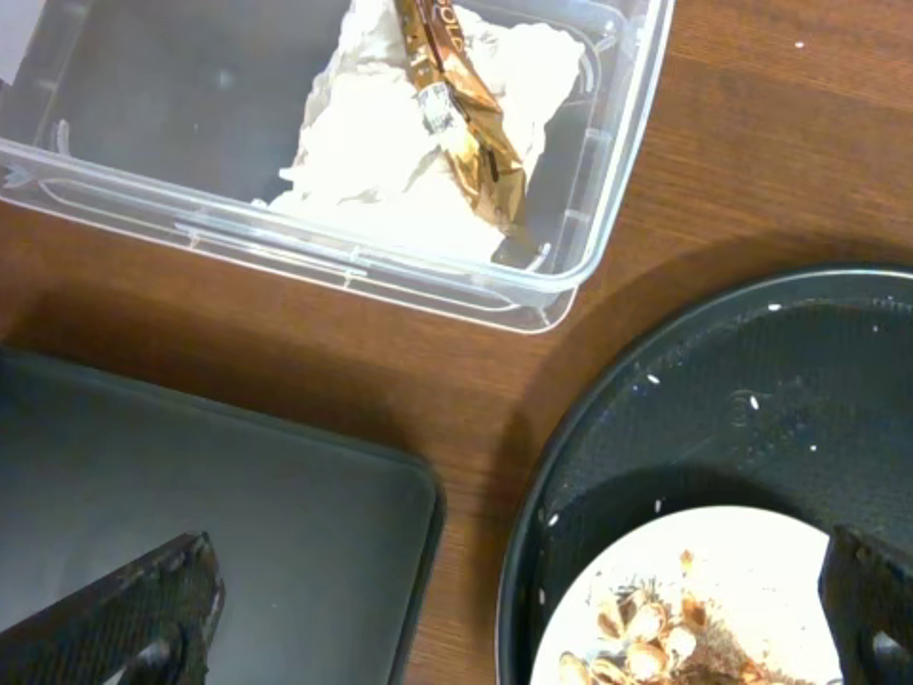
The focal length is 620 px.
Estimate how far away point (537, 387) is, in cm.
32.1
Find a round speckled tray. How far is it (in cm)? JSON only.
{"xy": [870, 398], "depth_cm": 32.0}
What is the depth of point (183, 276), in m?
0.33
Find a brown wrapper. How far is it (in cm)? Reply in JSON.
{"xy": [463, 115], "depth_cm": 29.5}
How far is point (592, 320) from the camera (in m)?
0.33
